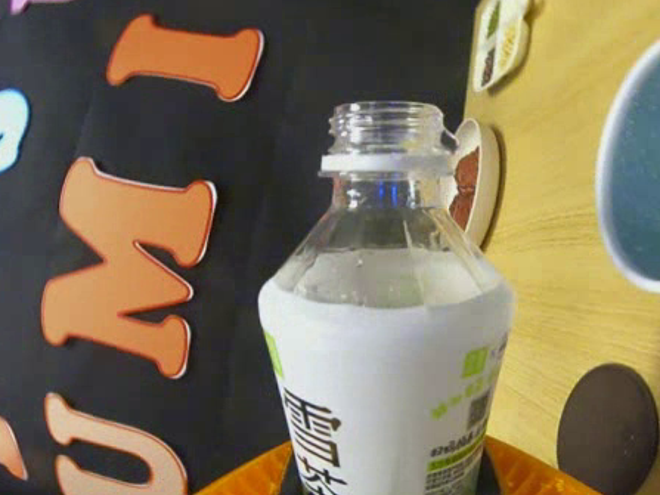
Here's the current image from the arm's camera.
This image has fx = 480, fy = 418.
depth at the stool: Stool not found
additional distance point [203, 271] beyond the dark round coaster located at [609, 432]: 53.2cm
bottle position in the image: [384, 368]
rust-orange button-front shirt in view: False
